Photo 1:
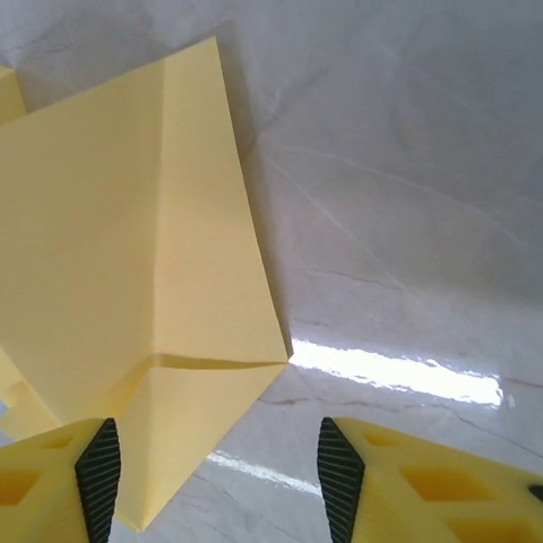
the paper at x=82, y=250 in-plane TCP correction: Left: 4.0 centimeters, then up: 2.0 centimeters
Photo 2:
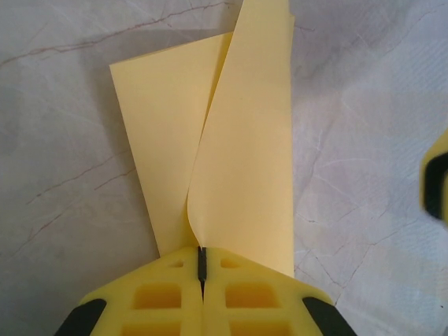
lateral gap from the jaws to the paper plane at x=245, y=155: Right: 1.4 centimeters
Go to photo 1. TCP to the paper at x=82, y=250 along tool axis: 5.3 centimeters
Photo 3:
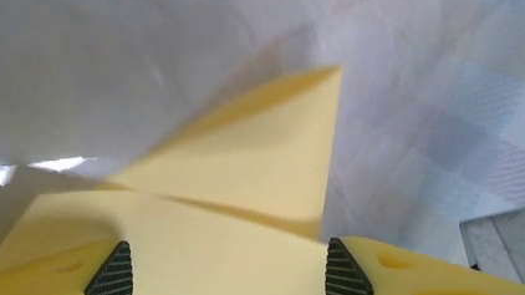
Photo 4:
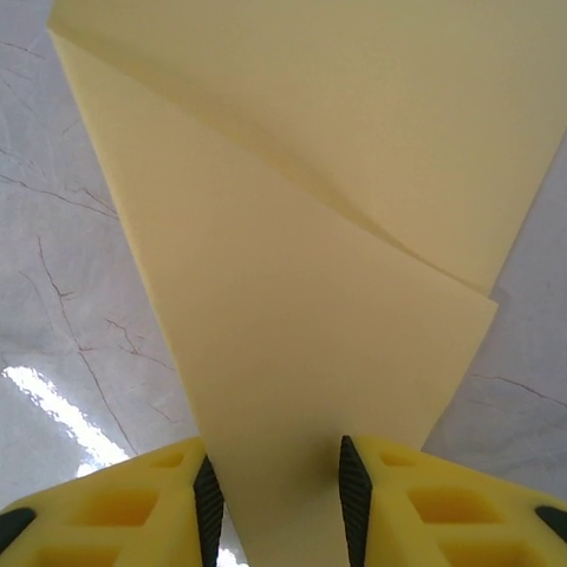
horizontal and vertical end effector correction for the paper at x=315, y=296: Right: 0.8 centimeters, then up: 2.3 centimeters
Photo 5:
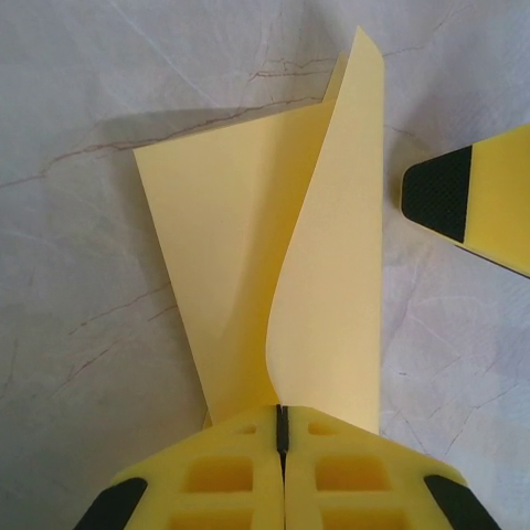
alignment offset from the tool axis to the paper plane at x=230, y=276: Left: 1.0 centimeters, then up: 3.3 centimeters
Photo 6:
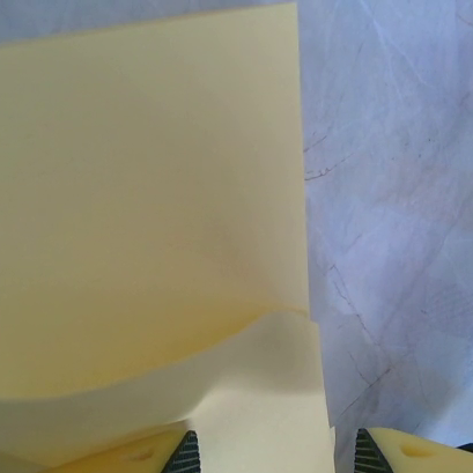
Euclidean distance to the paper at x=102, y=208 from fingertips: 5.9 centimeters
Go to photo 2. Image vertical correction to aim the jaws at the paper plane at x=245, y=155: Up
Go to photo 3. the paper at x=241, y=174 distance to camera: 11.3 centimeters
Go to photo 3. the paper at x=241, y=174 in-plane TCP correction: Right: 0.4 centimeters, then up: 0.2 centimeters
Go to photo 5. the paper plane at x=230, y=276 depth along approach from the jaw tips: 0.8 centimeters
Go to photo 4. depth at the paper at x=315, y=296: 10.6 centimeters
